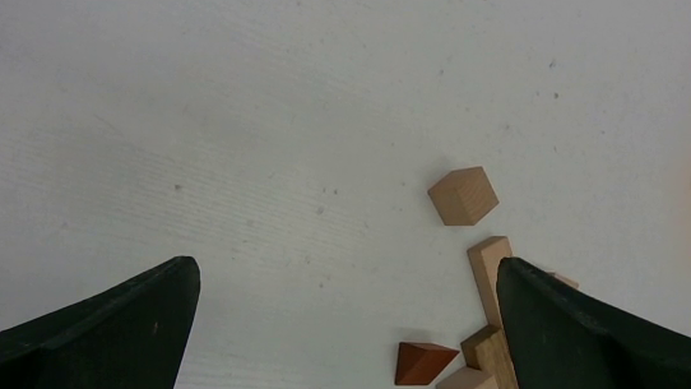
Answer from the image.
<question>From the wrist camera's view, on which side of the gripper, right or left, could another object sit while sharing the plain cube at x=462, y=198's side?</question>
<answer>right</answer>
<question>If the camera rolled a half turn around its lens axis, which side of the image would the plain cube at x=462, y=198 be on, right or left?</question>
<answer>left</answer>
<question>If objects were handed over in order from the top of the image to the bottom, which of the dark reddish-brown block at x=420, y=364 or the plain cube at x=462, y=198 would be handed over first?</question>
<answer>the plain cube</answer>
